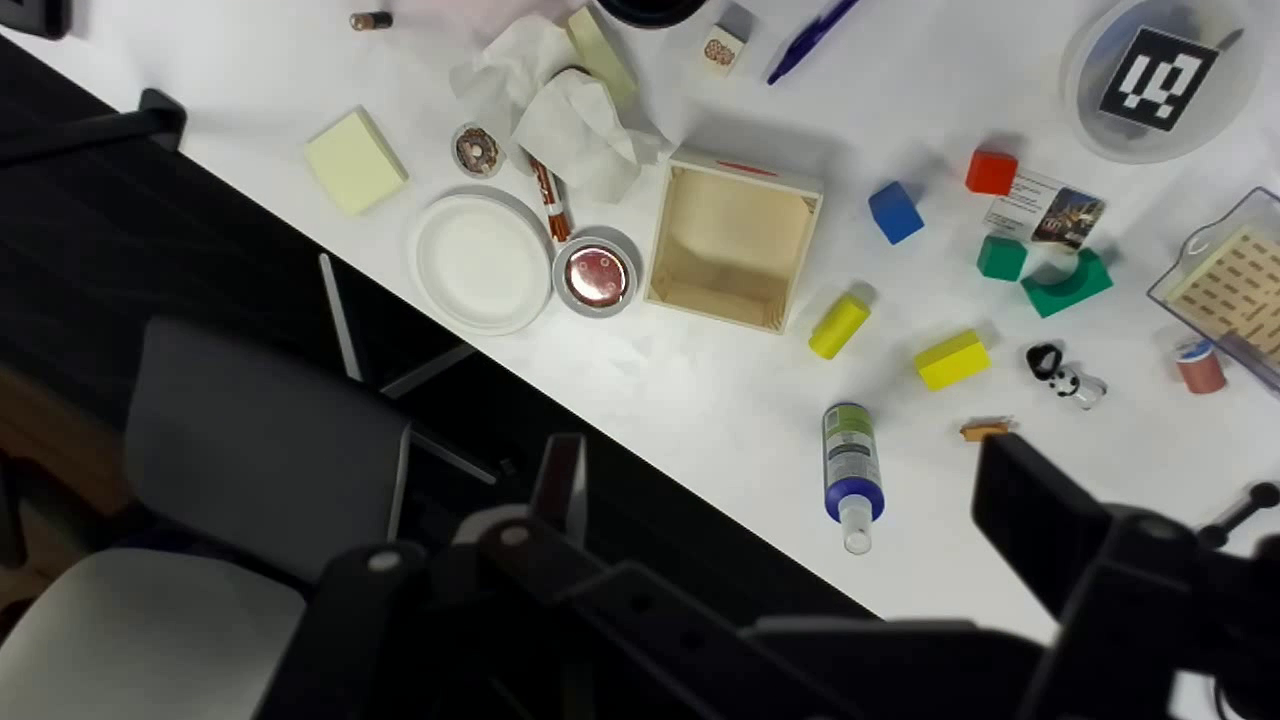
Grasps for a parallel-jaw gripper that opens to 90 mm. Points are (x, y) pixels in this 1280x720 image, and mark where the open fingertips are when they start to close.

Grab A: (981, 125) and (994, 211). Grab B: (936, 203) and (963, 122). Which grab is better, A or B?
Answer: A

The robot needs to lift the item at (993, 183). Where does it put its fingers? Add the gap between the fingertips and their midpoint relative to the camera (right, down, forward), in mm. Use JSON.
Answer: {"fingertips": [[954, 166], [1021, 171]], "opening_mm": 53, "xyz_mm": [287, -165, 615]}

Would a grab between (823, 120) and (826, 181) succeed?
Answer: No

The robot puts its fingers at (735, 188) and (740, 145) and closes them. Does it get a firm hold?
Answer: Yes

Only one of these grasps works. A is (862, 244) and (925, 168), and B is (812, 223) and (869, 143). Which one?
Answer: A

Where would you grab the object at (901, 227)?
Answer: [[868, 227], [923, 191]]

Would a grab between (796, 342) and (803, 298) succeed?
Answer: No

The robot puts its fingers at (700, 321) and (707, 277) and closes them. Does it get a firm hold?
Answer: Yes

